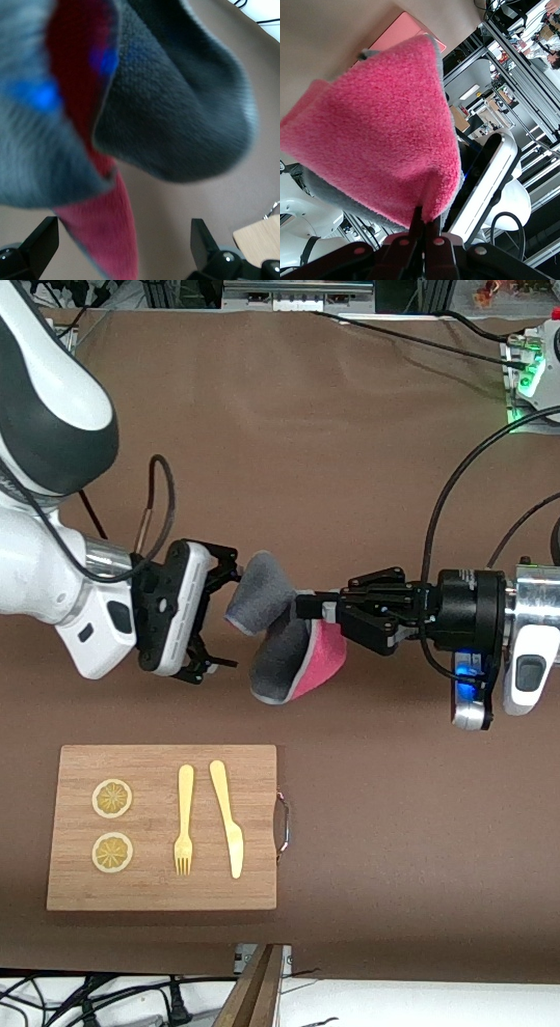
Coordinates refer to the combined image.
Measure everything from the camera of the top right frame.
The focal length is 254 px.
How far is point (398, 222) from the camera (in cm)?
16.3
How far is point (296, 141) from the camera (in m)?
0.148
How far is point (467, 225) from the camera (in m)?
0.216
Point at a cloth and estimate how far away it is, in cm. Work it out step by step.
Pixel: (376, 130)
Opposite edges: (343, 192), (438, 50)
Apparent size = √((438 - 343)² + (192 - 50)²) = 171 px
Actual size ≈ 10.5 cm
Distance from the camera = focal length × actual size / apparent size = 254 × 10.5 / 171 = 15.6 cm
